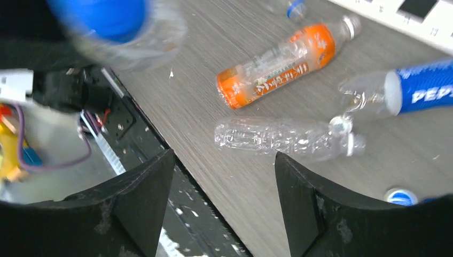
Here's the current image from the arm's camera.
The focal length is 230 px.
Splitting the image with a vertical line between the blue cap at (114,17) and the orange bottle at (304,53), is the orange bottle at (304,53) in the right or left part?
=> right
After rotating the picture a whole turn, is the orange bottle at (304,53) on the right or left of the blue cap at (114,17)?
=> right
